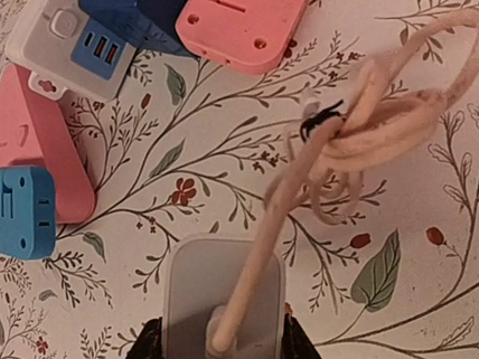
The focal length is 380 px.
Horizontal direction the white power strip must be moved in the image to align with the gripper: right.
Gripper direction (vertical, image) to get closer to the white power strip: up.
